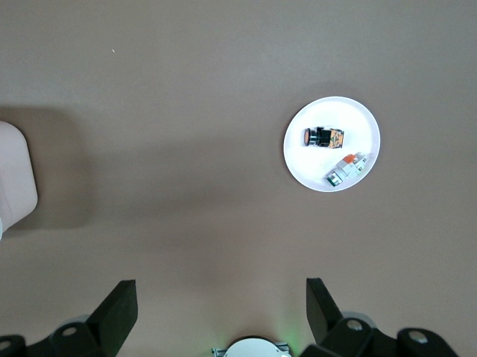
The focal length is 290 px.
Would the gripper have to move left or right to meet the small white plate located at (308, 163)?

Right

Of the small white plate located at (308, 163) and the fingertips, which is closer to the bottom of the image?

The fingertips

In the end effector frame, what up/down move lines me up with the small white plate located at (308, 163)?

Up by 4.4 centimeters

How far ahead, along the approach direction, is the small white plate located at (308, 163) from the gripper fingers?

41.8 centimeters

